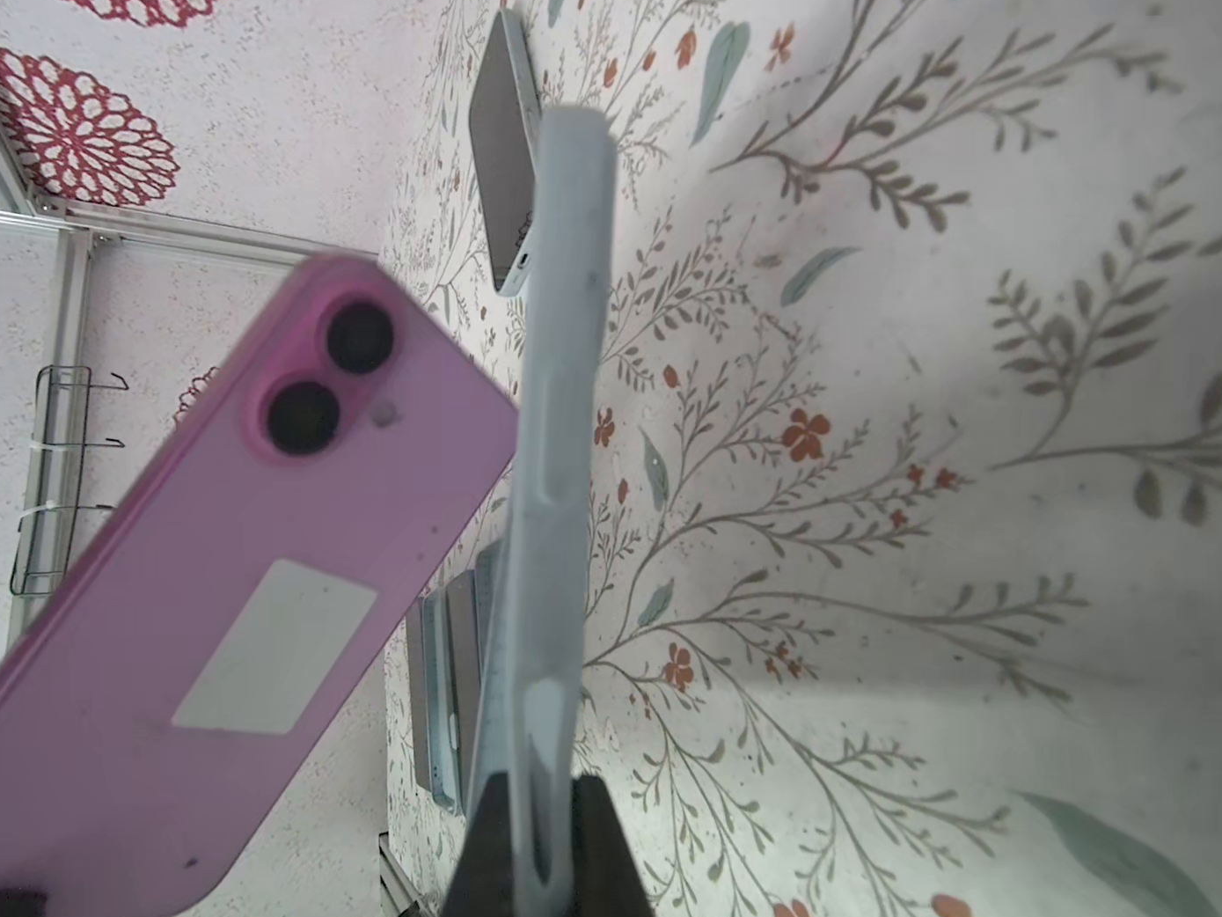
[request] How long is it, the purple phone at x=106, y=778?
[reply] Best guess, 0.136 metres.
